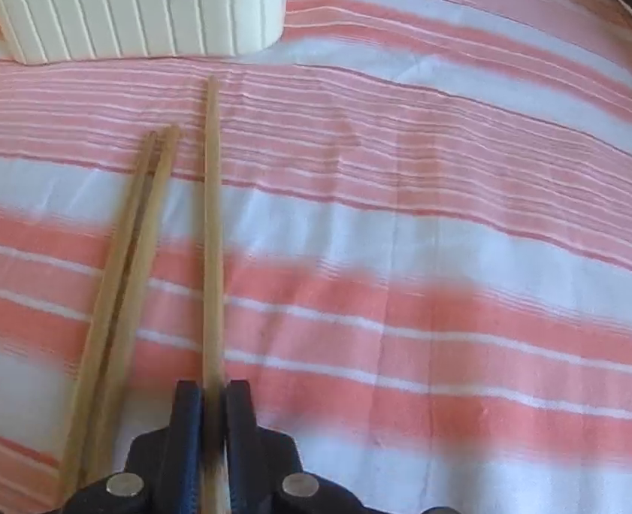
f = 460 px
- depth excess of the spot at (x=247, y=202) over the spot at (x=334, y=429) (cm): 4.0
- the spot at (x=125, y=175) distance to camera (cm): 16.3
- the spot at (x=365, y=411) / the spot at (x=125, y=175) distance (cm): 12.1
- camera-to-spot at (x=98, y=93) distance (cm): 19.0
